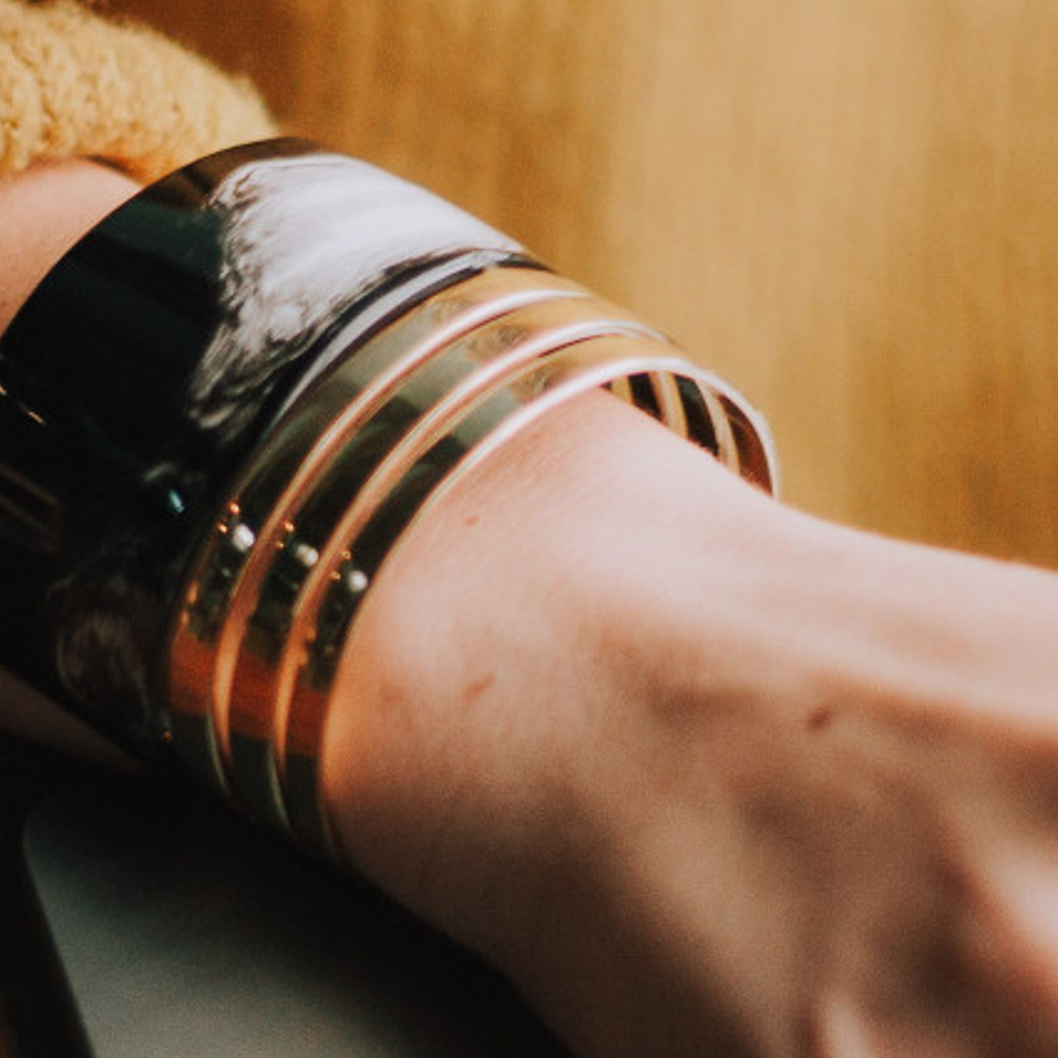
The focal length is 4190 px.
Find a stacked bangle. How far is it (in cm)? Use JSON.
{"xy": [257, 450], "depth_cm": 42.8}
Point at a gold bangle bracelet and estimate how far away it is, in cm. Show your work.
Location: (378, 490)
Opposite edges: (165, 738), (597, 299)
Size in pixels = √((597 - 165)² + (738 - 299)²) = 616 px
True size ≈ 6.3 cm
Distance = focal length × true size / size in pixels = 4190 × 6.3 / 616 = 42.9 cm
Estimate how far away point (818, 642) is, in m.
0.422
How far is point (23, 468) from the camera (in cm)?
43.8
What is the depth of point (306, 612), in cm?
42.3
